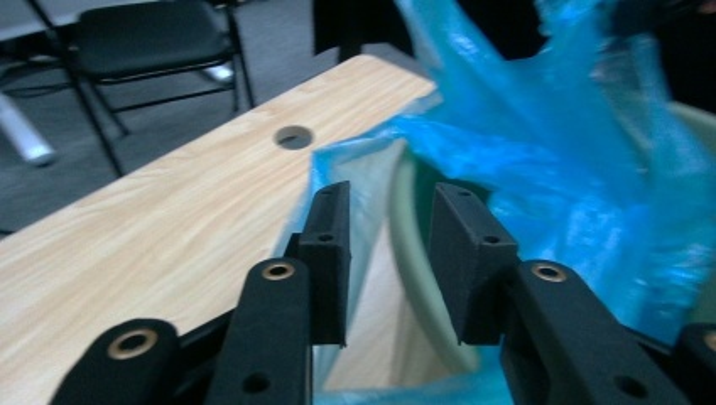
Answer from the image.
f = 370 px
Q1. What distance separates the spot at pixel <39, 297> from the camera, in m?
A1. About 0.310 m

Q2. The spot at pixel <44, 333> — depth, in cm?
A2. About 29.1 cm

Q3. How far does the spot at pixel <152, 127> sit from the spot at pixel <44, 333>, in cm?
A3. About 129.9 cm

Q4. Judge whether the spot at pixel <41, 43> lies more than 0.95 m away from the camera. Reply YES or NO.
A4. YES

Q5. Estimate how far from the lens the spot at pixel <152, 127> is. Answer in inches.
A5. About 55.3 in

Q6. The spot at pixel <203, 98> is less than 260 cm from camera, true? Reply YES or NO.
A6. YES

